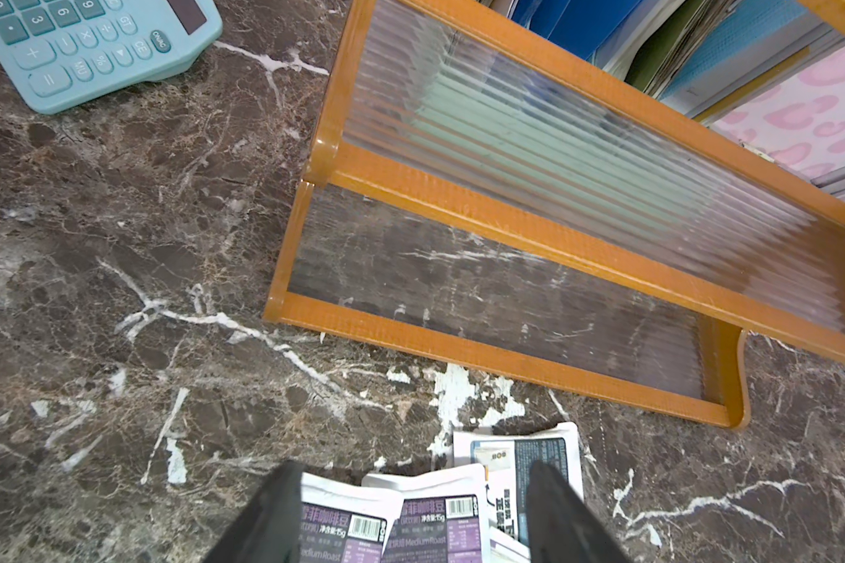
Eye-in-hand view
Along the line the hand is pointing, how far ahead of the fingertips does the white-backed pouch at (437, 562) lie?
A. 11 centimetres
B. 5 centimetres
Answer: A.
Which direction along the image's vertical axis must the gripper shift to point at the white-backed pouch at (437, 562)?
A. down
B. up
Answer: A.
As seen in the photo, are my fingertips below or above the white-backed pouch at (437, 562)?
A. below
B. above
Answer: B.
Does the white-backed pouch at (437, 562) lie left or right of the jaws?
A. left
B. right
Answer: B.
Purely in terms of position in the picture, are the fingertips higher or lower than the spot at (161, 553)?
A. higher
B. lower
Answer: A.
